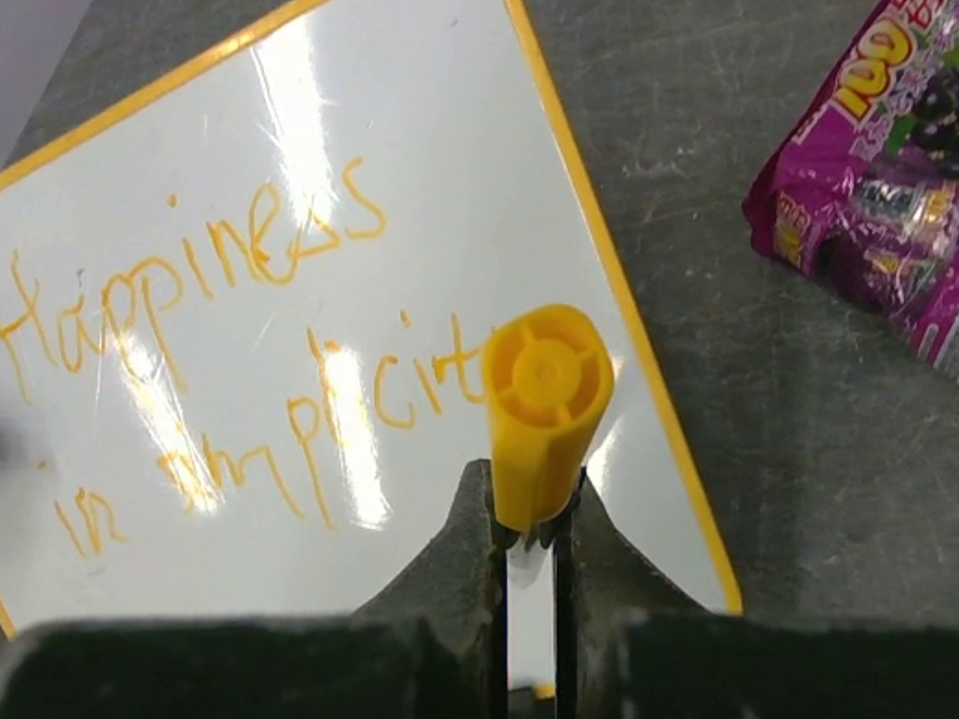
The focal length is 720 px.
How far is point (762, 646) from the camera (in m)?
0.034
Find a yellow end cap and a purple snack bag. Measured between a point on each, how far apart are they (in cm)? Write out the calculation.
Yellow end cap: at (544, 364), depth ≈ 6.7 cm
Purple snack bag: at (950, 185), depth ≈ 26.6 cm
Gap across the image ≈ 16.9 cm
Depth gap = 26.6 − 6.7 = 19.9 cm
Total distance = √(gap across the image² + depth gap²) = √(16.9² + 19.9²) = 26.1 cm
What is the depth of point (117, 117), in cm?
27.6
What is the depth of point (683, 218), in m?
0.375
